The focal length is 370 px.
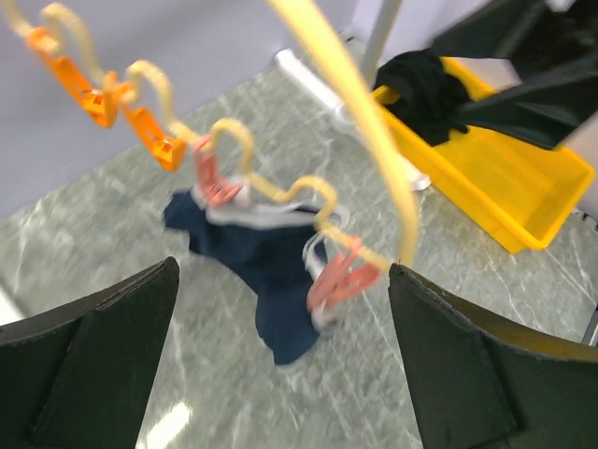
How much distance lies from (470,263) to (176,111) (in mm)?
535

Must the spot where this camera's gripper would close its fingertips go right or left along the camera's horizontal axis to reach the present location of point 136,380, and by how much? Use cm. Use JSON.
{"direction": "left", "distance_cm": 4.4}

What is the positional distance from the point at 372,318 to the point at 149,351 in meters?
0.43

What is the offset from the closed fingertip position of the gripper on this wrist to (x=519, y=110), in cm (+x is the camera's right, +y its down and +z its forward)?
(15.7, -9.7, 9.7)

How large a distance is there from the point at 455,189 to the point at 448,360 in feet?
1.88

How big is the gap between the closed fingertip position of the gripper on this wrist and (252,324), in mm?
349

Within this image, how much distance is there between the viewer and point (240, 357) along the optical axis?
1.494ft

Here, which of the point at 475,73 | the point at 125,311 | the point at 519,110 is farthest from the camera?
the point at 475,73

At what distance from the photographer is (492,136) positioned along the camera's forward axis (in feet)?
2.36

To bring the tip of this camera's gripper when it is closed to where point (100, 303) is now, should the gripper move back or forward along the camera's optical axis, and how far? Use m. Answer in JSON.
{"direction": "back", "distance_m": 0.053}

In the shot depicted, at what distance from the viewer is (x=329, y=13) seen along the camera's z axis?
2.430 ft

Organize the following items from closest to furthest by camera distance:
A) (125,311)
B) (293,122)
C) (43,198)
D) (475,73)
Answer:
(125,311) < (43,198) < (293,122) < (475,73)

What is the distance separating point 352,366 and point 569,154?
0.56 m

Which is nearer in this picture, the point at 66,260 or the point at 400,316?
the point at 400,316

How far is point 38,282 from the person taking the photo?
17.70 inches

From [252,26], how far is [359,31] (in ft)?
1.07

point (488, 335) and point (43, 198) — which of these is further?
point (43, 198)

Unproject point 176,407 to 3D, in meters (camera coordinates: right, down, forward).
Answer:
(-0.140, 0.207, 0.417)

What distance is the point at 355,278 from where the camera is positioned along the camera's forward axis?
0.743 ft

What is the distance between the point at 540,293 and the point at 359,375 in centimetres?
34.2

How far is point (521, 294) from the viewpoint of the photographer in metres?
0.58

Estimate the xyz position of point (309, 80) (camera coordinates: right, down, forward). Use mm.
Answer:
(22, -271, 679)

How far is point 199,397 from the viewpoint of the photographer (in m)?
0.43

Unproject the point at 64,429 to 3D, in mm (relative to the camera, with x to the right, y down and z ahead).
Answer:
(-51, 45, 80)

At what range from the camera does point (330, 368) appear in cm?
46.9

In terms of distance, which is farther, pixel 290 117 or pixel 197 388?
pixel 290 117

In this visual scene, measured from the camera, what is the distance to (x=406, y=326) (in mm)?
127
